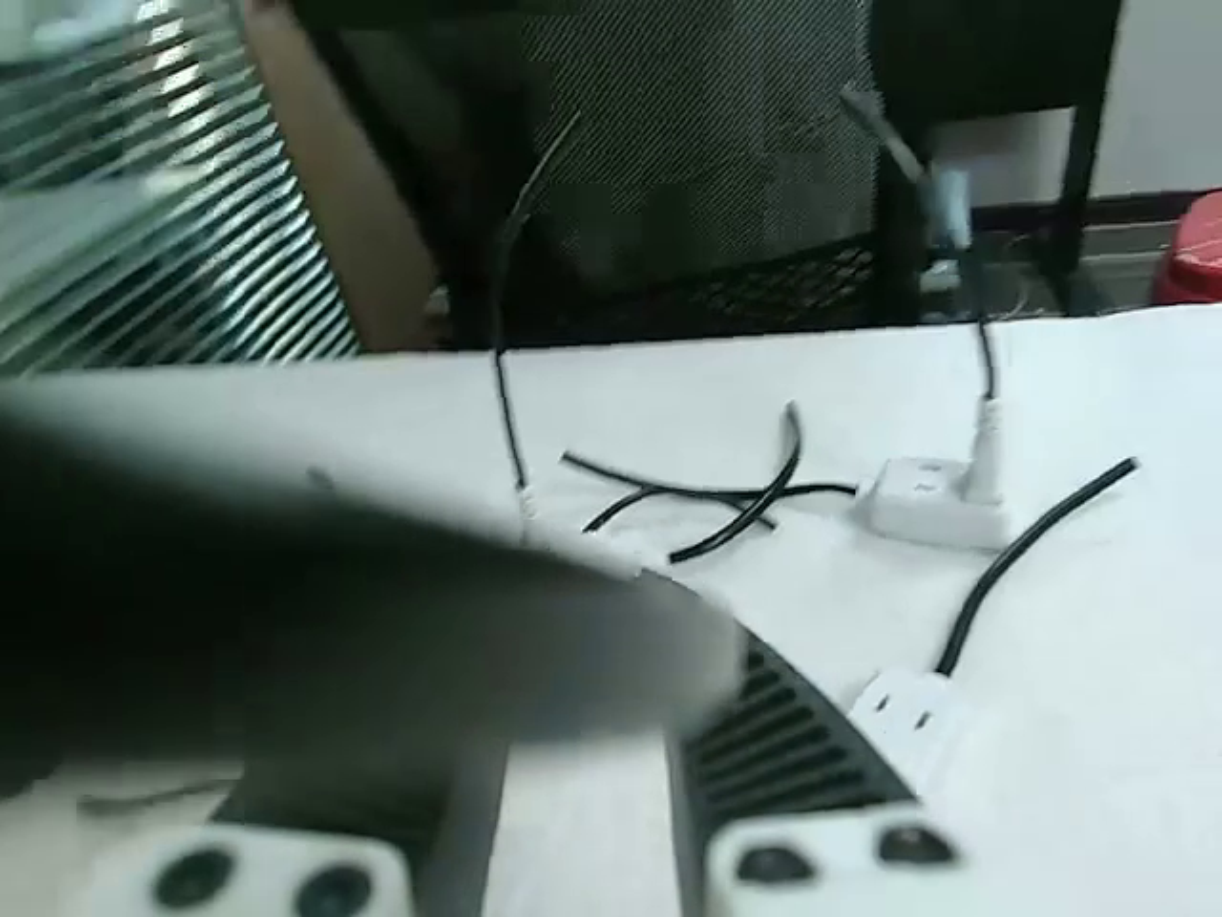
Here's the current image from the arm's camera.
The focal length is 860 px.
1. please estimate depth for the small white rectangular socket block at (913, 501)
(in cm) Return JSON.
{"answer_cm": 31.9}
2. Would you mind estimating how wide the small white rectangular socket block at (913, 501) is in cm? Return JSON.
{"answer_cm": 3.3}
